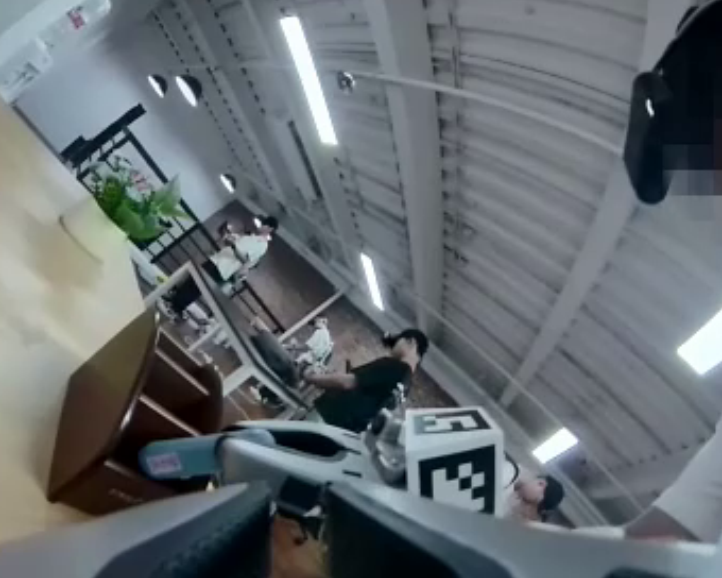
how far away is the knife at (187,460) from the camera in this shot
19.2 cm

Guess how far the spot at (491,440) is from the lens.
20.1 cm

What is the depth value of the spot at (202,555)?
5.9 cm

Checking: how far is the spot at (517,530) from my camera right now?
6.3 cm

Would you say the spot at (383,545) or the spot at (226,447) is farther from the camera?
the spot at (226,447)

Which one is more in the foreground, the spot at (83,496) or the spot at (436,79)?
the spot at (83,496)

